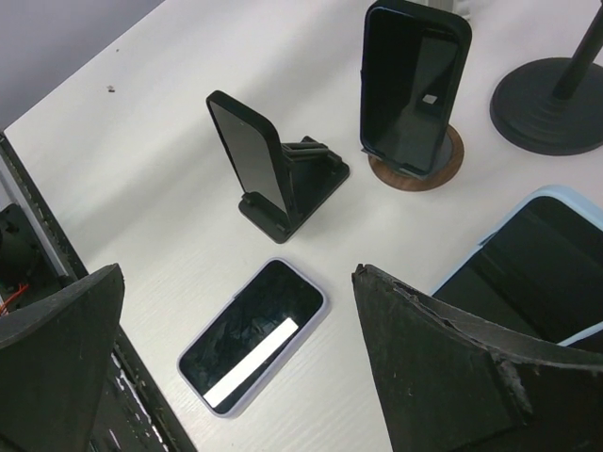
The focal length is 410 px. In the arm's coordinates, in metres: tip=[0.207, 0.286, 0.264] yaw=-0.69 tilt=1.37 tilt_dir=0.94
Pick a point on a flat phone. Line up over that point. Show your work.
Flat phone: pixel (255, 334)
Going straight down, the gripper lands at: (316, 370)
Gap right in the image ≈ -0.053 m
Gap up in the image ≈ 0.033 m
Image right, in the arm's axes = (cos(yaw), sin(yaw)) = (cos(-0.69), sin(-0.69)) = (0.771, -0.637)
Image up, in the arm's axes = (-sin(yaw), cos(yaw)) = (0.637, 0.771)
Move = gap right × image right + gap up × image up = -0.053 × (0.771, -0.637) + 0.033 × (0.637, 0.771) = (-0.020, 0.059) m
Goal = tip + move = (0.207, 0.286) + (-0.020, 0.059) = (0.187, 0.345) m
Length of the move = √((-0.020)² + 0.059²) = 0.062 m
Lined up before moving (within 0.02 m)? 0.062 ≥ 0.02, so no
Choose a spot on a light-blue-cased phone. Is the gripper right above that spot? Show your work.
Light-blue-cased phone: pixel (551, 268)
Going straight down, the gripper lands at: (316, 370)
Gap right in the image ≈ 0.153 m
Gap up in the image ≈ 0.032 m
Image right, in the arm's axes = (cos(yaw), sin(yaw)) = (cos(-0.69), sin(-0.69)) = (0.771, -0.637)
Image up, in the arm's axes = (-sin(yaw), cos(yaw)) = (0.637, 0.771)
Move = gap right × image right + gap up × image up = 0.153 × (0.771, -0.637) + 0.032 × (0.637, 0.771) = (0.138, -0.073) m
Goal = tip + move = (0.207, 0.286) + (0.138, -0.073) = (0.345, 0.213) m
Length of the move = √(0.138² + (-0.073)²) = 0.156 m
Lined up (within 0.02 m)? 0.156 ≥ 0.02, so no
